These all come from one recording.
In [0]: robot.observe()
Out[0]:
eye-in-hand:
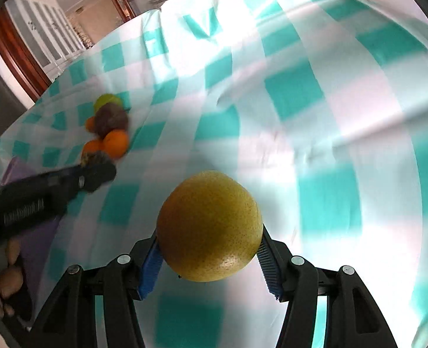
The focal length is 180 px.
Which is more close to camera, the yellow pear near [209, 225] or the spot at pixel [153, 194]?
The yellow pear near [209, 225].
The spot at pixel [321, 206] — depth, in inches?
Approx. 5.0 inches.
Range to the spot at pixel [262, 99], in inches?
Approx. 6.9 inches.
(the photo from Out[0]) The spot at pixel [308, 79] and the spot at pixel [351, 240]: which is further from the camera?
The spot at pixel [308, 79].
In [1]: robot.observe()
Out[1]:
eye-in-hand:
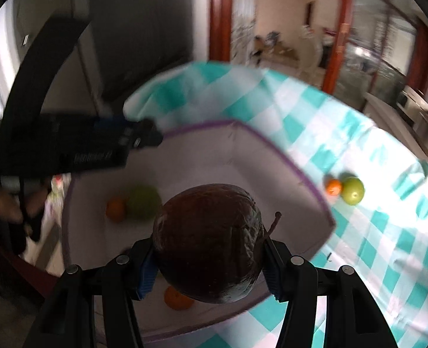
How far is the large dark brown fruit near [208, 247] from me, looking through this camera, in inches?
Approx. 3.0 inches.
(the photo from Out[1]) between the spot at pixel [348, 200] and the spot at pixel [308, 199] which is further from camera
The spot at pixel [348, 200].
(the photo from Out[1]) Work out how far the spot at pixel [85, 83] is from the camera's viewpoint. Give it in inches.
Approx. 15.1 inches.
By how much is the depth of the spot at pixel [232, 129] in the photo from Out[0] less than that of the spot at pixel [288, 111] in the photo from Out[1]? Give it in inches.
7.9 inches.
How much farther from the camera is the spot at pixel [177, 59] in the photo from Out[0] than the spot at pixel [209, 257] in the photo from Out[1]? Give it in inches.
7.8 inches.
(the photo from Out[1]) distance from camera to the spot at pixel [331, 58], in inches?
Approx. 30.7 inches.
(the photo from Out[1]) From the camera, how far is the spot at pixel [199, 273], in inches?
Approx. 2.9 inches.
